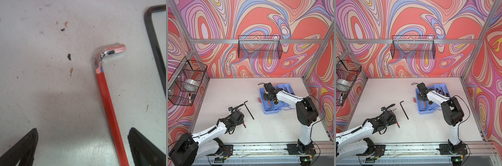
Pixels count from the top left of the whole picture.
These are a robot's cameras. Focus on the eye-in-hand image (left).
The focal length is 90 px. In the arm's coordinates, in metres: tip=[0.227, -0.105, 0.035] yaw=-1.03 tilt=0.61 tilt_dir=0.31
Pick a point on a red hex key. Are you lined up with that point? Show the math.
Red hex key: at (106, 100)
Going straight down, the gripper lands at: (78, 125)
Gap right in the picture: about 0.037 m
Gap up in the picture: about 0.030 m
Picture right, in the arm's axes = (cos(yaw), sin(yaw)) = (cos(-1.03), sin(-1.03)) = (0.515, -0.857)
Picture up, in the arm's axes = (-sin(yaw), cos(yaw)) = (0.857, 0.515)
Move = gap right * picture right + gap up * picture up = 0.037 * (0.515, -0.857) + 0.030 * (0.857, 0.515) = (0.045, -0.016) m
Target = tip + move = (0.227, -0.105) + (0.045, -0.016) = (0.272, -0.121) m
Distance to move = sqrt(0.045^2 + (-0.016)^2) = 0.048 m
Lined up (within 0.02 m)? 0.048 >= 0.02, so no
